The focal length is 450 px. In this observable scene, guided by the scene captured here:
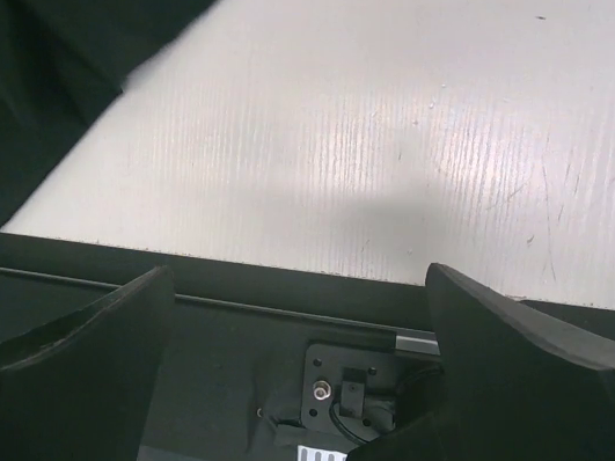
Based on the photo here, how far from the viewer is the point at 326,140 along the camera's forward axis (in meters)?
0.316

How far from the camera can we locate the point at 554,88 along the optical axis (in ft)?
0.930

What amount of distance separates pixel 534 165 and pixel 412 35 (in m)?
0.116

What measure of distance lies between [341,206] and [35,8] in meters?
0.278

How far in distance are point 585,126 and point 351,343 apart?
21.2 cm

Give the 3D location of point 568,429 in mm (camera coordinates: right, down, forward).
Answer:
(41, 31, 72)

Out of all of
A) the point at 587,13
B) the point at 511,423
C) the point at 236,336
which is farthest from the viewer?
the point at 236,336

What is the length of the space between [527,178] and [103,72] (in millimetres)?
314

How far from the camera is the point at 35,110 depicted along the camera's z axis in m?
0.354

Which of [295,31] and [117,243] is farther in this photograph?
[117,243]

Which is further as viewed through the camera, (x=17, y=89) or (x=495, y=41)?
(x=17, y=89)

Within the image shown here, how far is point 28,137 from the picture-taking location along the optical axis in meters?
0.360

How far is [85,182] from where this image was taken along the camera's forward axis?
36.1cm

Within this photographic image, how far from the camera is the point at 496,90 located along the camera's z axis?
0.953 feet

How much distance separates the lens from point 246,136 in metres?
0.328

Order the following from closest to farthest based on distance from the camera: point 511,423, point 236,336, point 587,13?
1. point 511,423
2. point 587,13
3. point 236,336

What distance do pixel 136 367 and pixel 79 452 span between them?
1.18 inches

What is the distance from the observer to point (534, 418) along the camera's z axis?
82 millimetres

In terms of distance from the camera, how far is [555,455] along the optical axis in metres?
0.076

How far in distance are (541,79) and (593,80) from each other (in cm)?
3.0

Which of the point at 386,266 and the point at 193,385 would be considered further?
the point at 193,385

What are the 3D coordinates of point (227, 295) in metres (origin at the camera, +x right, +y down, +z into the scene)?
(-0.062, 0.050, 0.349)

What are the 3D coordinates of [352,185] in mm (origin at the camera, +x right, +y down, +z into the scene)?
(32, -31, 317)
